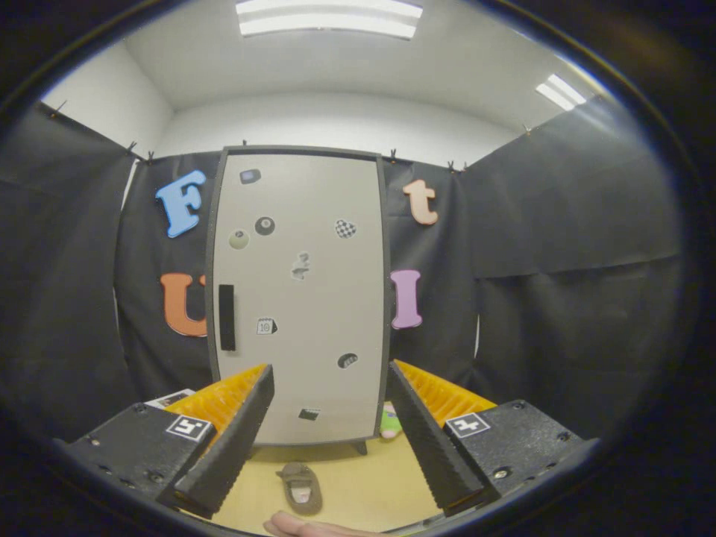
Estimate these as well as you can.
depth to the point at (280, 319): 39.5cm.
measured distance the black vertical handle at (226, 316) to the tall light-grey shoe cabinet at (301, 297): 13.8cm.
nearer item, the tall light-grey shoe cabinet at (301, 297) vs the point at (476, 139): The tall light-grey shoe cabinet at (301, 297).
